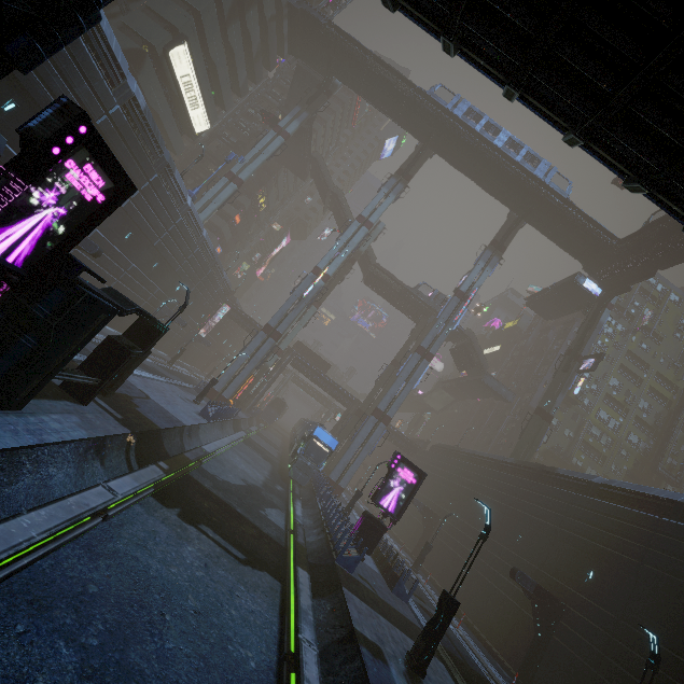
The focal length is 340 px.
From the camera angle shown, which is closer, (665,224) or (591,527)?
(591,527)

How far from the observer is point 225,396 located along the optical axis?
3639cm

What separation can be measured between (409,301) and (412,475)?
3837cm

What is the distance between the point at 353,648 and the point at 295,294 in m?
33.4

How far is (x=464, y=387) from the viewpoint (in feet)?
205

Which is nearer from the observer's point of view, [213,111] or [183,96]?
[183,96]

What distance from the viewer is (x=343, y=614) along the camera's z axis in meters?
11.9

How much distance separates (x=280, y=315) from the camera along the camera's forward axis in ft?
128

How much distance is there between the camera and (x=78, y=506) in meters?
7.71

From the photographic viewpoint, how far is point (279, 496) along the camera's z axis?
25.0m

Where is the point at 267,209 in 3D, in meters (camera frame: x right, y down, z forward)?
(-15.11, -26.91, 70.08)

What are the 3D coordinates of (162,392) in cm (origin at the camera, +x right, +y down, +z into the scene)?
(-1202, 340, 2302)

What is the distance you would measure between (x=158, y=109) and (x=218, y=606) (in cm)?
4461

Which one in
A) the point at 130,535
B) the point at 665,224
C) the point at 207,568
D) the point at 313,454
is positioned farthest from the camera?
the point at 665,224

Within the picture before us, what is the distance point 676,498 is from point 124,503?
2823cm

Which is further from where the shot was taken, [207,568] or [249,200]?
[249,200]

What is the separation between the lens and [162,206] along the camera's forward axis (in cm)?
2853

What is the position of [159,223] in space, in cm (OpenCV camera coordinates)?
(-1568, -1019, 2967)

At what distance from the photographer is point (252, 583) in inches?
455

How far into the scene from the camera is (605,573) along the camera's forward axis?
20.4m

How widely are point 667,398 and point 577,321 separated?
18095 millimetres

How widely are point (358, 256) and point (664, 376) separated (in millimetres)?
55107

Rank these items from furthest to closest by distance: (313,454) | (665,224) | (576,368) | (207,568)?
1. (576,368)
2. (665,224)
3. (313,454)
4. (207,568)
